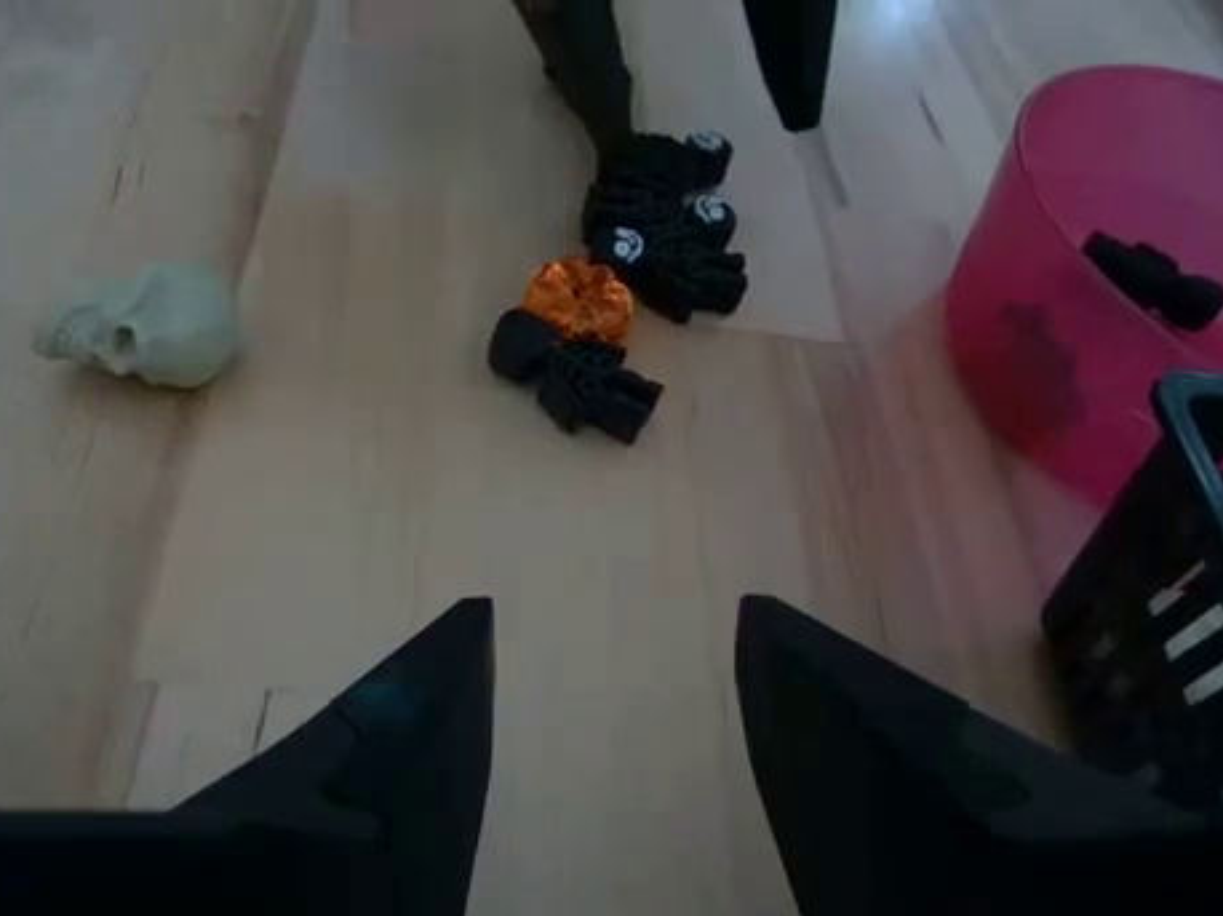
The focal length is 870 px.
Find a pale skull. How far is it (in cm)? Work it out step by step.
Position in the image: (150, 329)
Edge pixels: (41, 325), (236, 325)
Apparent size = 236 - 41 = 195 px
Physical size ≈ 3.3 cm
Depth = focal length × physical size / apparent size = 870 × 3.3 / 195 = 14.7 cm
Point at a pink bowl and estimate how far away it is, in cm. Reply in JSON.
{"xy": [1157, 158], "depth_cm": 21.6}
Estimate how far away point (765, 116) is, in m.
0.253
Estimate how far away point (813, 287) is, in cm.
21.1
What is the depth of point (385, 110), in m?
0.223
